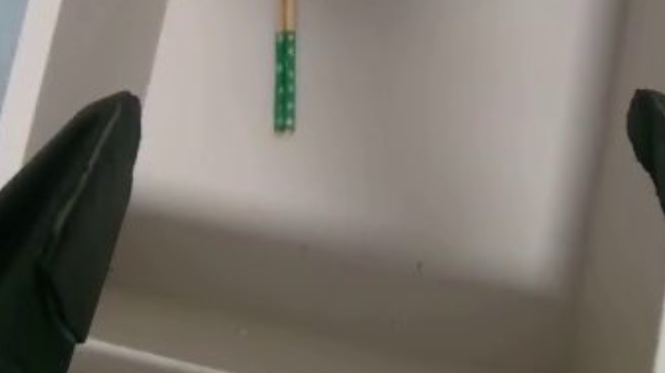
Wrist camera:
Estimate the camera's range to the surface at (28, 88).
334 millimeters.

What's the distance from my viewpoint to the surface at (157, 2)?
450 millimeters.

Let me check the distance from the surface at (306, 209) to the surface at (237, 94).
96 millimeters.

